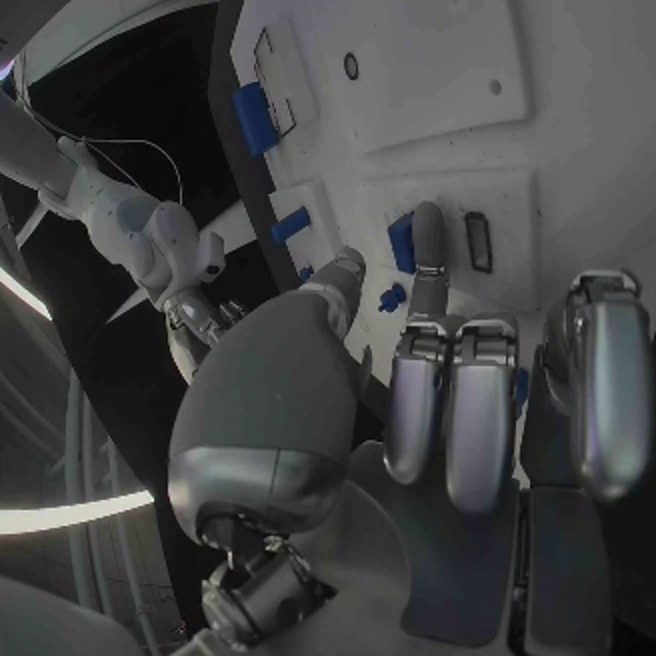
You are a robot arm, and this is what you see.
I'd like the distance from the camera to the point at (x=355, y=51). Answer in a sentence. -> The distance between the lens and the point at (x=355, y=51) is 10.7 cm.
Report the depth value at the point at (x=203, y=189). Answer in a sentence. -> The point at (x=203, y=189) appears at a camera distance of 135.5 cm.
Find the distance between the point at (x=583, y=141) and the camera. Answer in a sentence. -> The point at (x=583, y=141) sits 5.0 cm from the camera.
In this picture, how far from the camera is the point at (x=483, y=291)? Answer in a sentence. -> Measured from the camera, the point at (x=483, y=291) is 11.1 cm away.
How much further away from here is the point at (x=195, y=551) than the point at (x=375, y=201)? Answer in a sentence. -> How much farther the point at (x=195, y=551) is than the point at (x=375, y=201) from the camera: 108.4 cm.
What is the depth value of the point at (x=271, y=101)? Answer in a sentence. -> The point at (x=271, y=101) sits 20.7 cm from the camera.
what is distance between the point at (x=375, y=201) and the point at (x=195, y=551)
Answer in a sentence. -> The distance from the point at (x=375, y=201) to the point at (x=195, y=551) is 167.5 cm.
